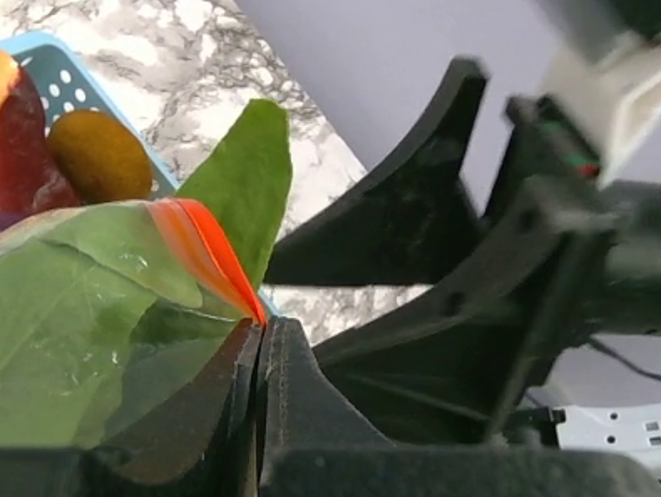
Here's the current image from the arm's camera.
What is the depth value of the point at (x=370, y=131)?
Somewhere near 773 mm.
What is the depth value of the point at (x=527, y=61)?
Somewhere near 671 mm.
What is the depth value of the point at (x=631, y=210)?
Somewhere near 221 mm.
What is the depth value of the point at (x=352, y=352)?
Somewhere near 206 mm.
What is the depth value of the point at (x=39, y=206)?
Somewhere near 369 mm.
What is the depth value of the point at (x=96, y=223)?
Somewhere near 176 mm.
